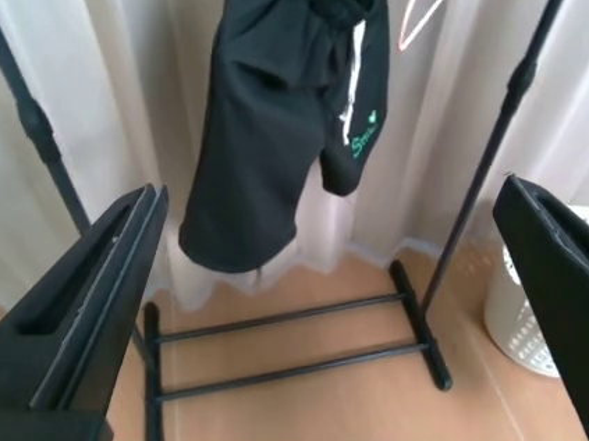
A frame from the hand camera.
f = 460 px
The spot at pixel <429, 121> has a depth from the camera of 111.0 cm.
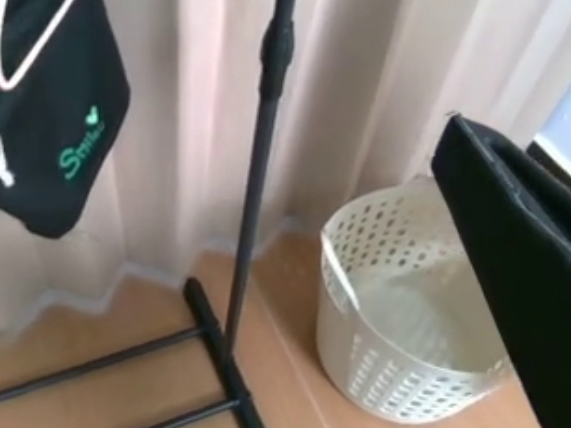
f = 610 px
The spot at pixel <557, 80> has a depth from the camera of 144.5 cm.
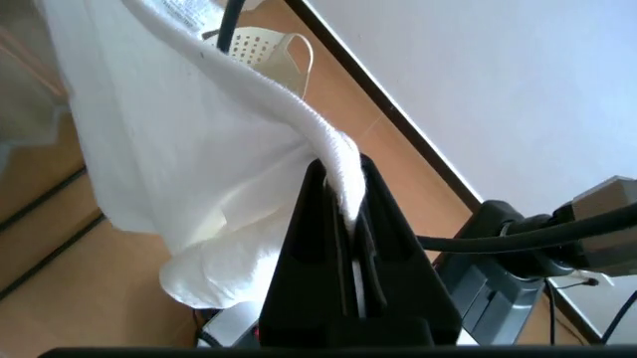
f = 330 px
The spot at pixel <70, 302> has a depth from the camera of 103.6 cm.
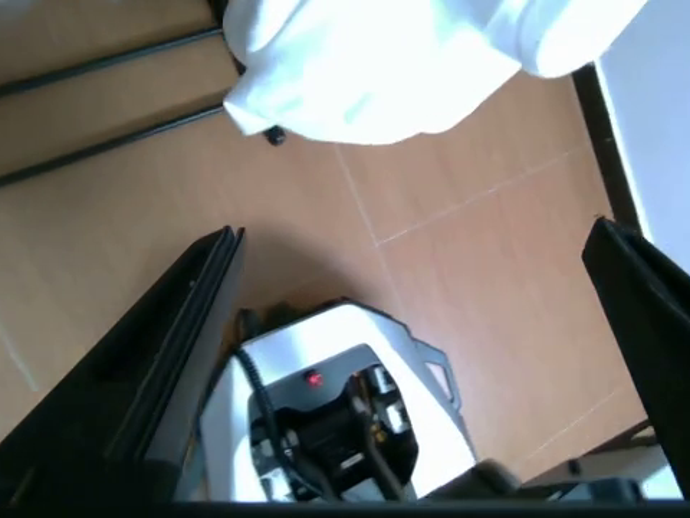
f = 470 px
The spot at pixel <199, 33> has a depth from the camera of 111.7 cm.
